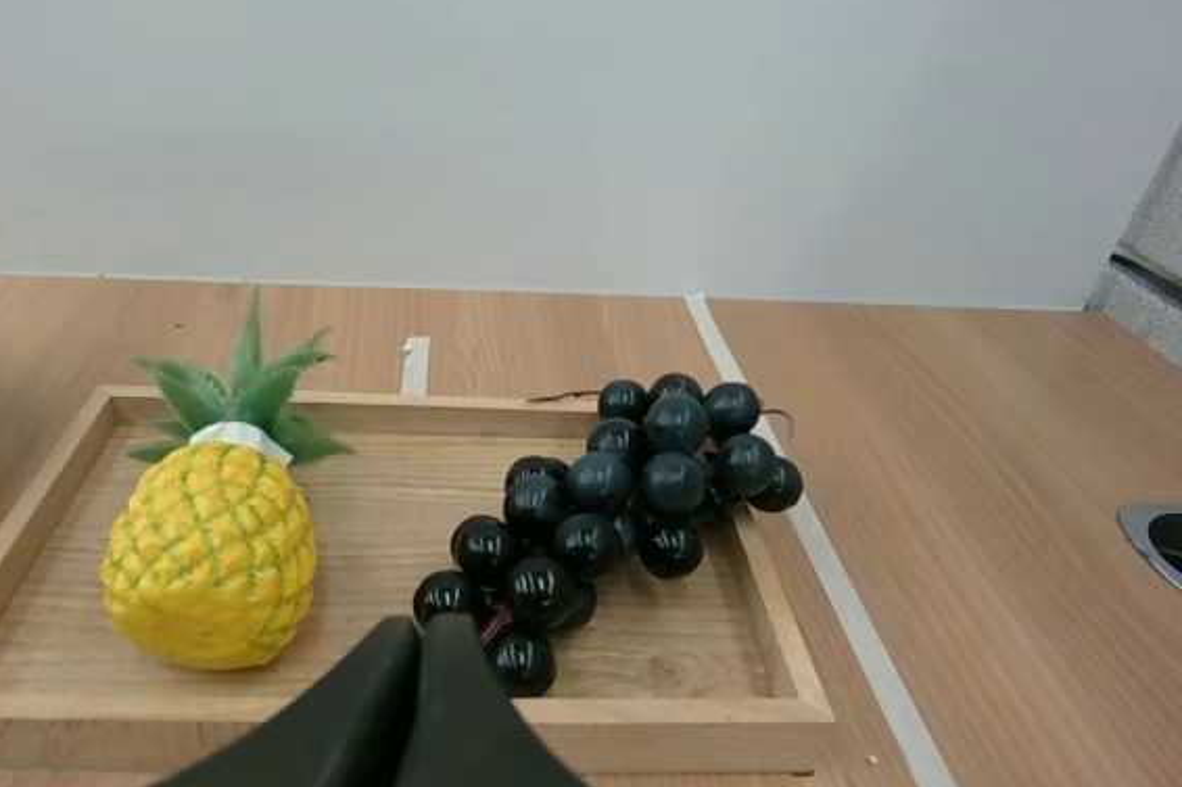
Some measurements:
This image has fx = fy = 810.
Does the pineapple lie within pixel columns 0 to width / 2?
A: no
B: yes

B

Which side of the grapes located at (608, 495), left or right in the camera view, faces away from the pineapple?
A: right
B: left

A

